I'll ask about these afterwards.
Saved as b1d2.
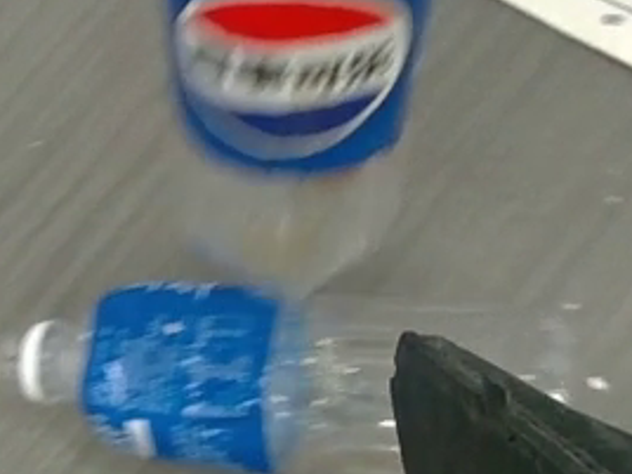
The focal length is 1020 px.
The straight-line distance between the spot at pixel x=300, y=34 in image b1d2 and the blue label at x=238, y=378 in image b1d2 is 0.156 meters.
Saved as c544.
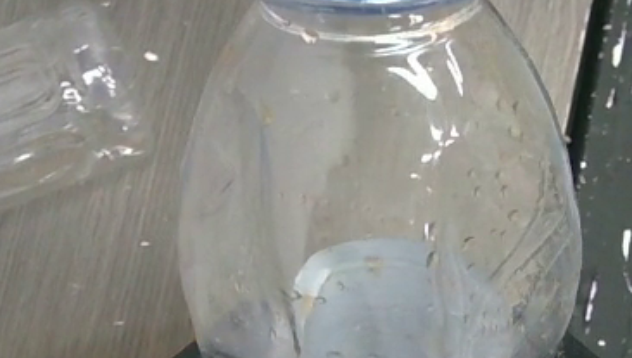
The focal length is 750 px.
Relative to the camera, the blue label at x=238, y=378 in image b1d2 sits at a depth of 0.345 meters.
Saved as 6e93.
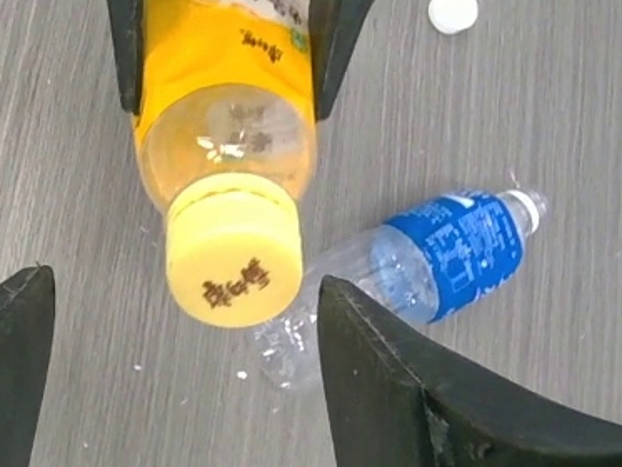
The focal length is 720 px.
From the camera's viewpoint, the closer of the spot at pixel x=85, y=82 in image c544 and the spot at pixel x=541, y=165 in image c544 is the spot at pixel x=541, y=165 in image c544.
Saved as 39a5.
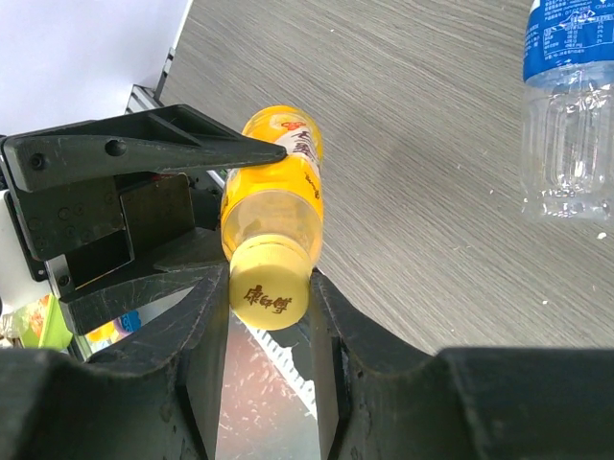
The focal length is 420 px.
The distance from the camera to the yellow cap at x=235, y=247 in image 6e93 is 0.150 meters.
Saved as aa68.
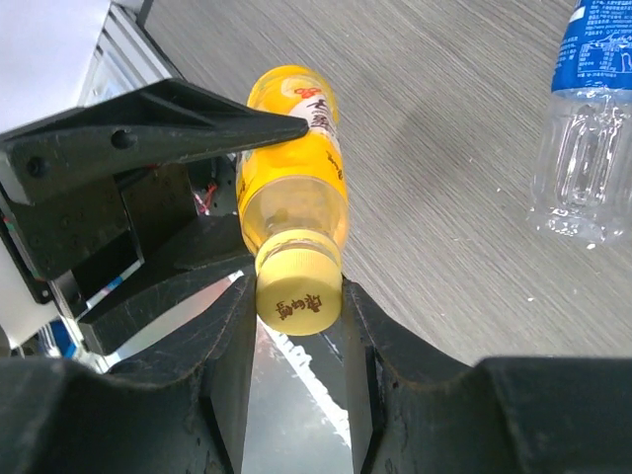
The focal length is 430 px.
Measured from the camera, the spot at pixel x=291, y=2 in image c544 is 0.078 meters away.
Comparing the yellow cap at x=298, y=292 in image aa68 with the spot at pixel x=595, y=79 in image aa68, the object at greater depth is the spot at pixel x=595, y=79 in image aa68.
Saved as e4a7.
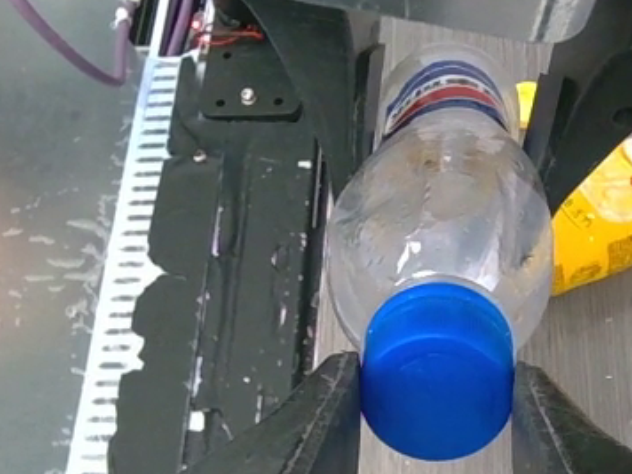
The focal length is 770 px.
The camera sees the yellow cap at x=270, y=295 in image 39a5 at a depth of 0.142 meters.
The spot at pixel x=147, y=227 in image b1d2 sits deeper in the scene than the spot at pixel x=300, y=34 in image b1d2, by 0.212 meters.
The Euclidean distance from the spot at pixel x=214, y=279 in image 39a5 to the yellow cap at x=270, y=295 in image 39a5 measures 0.020 meters.
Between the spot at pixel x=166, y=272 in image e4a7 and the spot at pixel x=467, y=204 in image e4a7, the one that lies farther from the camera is the spot at pixel x=166, y=272 in image e4a7.
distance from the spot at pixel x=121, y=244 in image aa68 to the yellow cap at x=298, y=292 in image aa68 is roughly 0.122 meters
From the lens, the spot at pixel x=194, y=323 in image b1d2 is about 0.356 meters away.
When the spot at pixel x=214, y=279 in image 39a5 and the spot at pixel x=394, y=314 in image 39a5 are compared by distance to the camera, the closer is the spot at pixel x=214, y=279 in image 39a5.
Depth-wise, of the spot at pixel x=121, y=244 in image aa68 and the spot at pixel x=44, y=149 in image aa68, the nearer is the spot at pixel x=44, y=149 in image aa68.
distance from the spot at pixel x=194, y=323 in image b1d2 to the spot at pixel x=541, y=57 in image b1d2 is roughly 0.182 meters
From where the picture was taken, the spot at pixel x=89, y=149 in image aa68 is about 0.161 meters away.
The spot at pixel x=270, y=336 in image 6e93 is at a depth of 0.435 meters.
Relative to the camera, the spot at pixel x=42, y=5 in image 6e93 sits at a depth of 0.394 meters.
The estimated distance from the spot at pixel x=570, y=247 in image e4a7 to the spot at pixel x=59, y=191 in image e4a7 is 0.340 meters.
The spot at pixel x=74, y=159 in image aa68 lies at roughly 0.158 meters from the camera.
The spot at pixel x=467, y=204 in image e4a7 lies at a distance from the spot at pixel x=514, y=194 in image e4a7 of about 0.014 meters.
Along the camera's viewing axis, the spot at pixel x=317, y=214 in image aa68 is 0.169 meters out.
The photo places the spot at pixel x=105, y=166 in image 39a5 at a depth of 0.186 meters.
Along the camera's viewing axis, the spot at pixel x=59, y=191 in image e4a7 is 0.548 meters out.
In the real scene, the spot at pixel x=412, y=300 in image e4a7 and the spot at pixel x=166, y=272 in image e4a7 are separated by 0.372 meters, point to point.
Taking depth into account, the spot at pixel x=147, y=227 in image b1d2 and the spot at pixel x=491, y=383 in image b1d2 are 0.325 meters apart.
